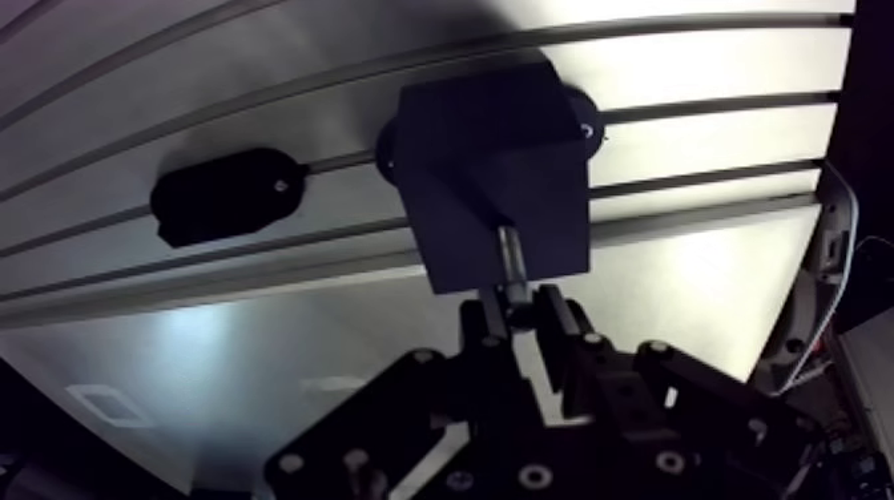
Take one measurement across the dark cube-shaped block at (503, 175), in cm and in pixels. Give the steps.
Actual span ≈ 7.4 cm
Edges: (399, 192), (587, 163)
Apparent span = √((587 - 399)² + (192 - 163)²) = 190 px
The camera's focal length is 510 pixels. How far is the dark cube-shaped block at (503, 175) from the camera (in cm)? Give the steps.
Distance from the camera = focal length · actual span / apparent span = 510 · 7.4 / 190 = 19.9 cm
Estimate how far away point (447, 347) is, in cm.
37.9
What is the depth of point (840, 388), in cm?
166.8
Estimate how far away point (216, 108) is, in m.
0.253
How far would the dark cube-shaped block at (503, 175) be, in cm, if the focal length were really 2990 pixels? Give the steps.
Distance from the camera = focal length · actual span / apparent span = 2990 · 7.4 / 190 = 116.5 cm
